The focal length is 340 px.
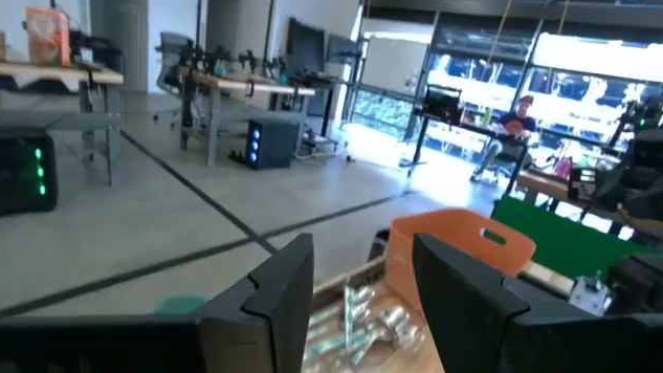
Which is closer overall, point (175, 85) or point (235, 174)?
point (235, 174)

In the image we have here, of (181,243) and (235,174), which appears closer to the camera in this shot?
(181,243)

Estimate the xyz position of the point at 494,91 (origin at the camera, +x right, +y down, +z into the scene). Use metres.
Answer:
(2.238, -1.297, 4.624)

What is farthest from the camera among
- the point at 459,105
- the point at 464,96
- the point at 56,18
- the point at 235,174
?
the point at 464,96

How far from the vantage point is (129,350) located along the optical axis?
0.036 meters

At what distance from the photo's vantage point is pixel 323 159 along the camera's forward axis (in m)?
4.437

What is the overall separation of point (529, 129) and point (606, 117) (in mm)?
936

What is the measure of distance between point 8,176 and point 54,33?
0.866 m

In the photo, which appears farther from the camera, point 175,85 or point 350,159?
point 350,159

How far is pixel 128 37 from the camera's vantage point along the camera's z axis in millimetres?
4760

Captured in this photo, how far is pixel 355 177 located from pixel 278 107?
1.325m

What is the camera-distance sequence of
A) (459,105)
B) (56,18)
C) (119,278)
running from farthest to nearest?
1. (459,105)
2. (56,18)
3. (119,278)

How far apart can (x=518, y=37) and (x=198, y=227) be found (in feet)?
15.067

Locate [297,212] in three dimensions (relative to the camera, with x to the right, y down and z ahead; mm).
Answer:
(-276, 212, 2801)

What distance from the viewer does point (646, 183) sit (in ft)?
1.484

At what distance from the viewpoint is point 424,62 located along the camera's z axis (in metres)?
4.948

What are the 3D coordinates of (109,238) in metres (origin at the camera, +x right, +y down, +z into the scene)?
(-1.308, 0.306, 1.983)

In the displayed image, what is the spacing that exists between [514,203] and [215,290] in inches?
64.92

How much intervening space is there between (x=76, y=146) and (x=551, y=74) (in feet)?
17.335

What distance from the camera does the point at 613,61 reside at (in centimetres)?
402.0

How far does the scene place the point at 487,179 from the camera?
14.990ft

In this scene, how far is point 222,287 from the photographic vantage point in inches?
69.26

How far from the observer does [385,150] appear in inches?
204.27
